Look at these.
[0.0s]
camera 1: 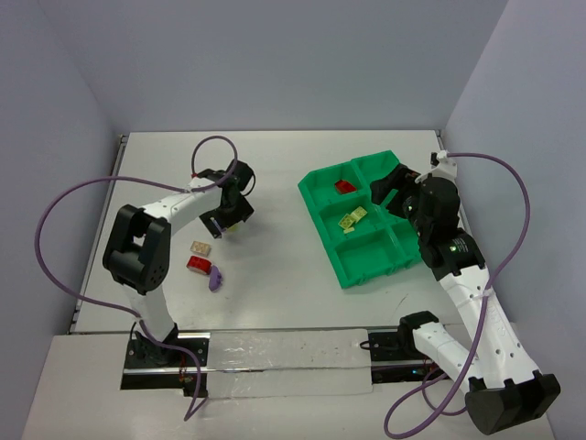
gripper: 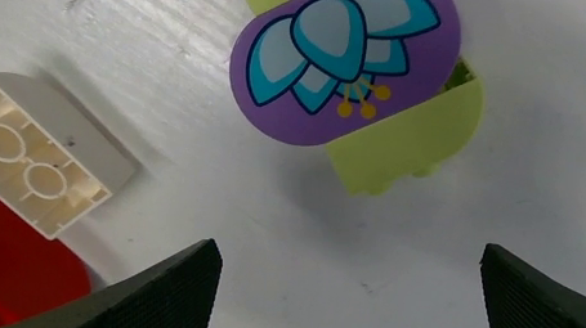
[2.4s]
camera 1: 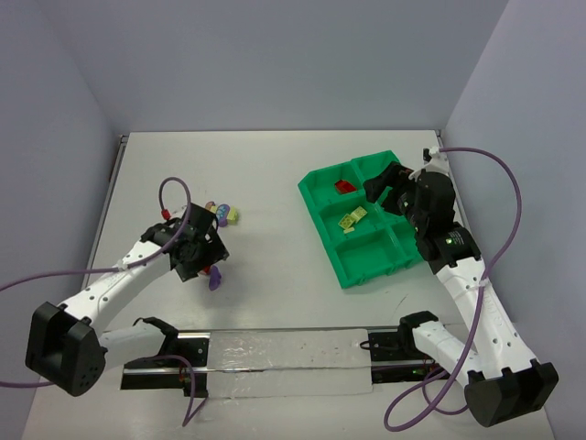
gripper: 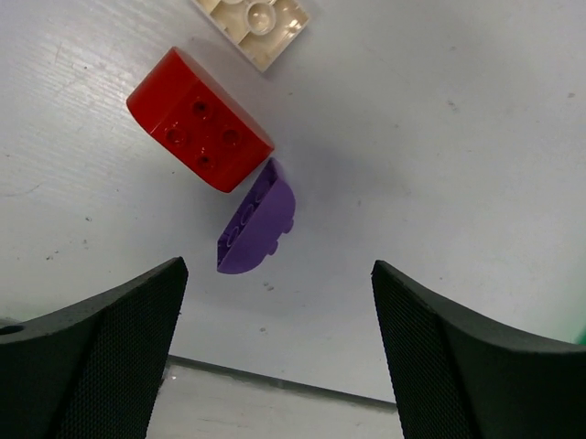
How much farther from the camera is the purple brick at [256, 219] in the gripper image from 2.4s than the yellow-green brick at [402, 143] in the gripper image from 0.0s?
42 mm

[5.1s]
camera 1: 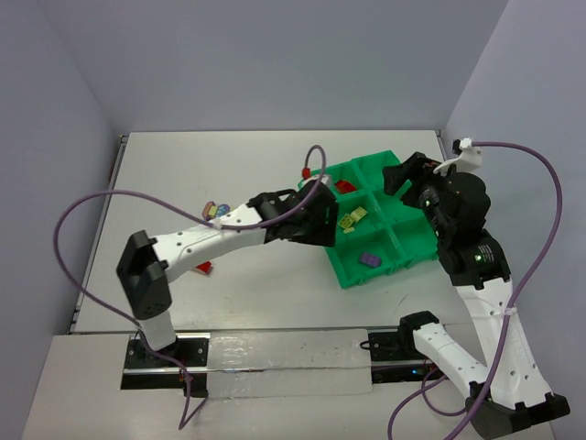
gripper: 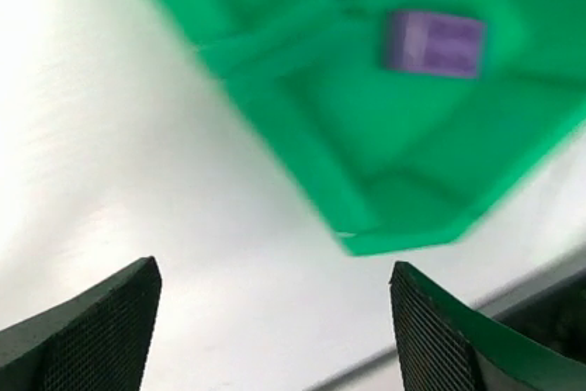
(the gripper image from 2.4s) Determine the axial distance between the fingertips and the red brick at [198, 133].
42 mm

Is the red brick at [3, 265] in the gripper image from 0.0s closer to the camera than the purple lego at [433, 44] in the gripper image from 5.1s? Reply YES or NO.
YES

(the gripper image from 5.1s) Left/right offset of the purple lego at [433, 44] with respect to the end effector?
76 mm right

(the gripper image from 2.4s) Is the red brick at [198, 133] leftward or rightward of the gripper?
Left

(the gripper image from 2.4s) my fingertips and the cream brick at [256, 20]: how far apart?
103 mm

